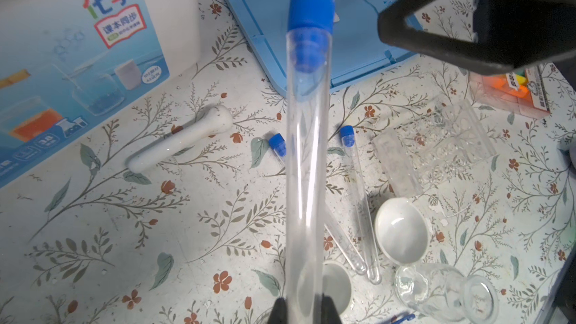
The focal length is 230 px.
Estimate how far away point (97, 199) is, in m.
0.19
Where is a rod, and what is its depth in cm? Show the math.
Position in the image: (180, 138)
Endpoints: (127, 164), (230, 113)
Apparent size = sqrt((230 - 127)**2 + (164 - 113)**2) = 115 px
Real size ~ 9.8 cm
Distance = focal length * real size / apparent size = 230 * 9.8 / 115 = 19.6 cm
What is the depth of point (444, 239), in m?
0.28
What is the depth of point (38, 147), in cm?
16.5
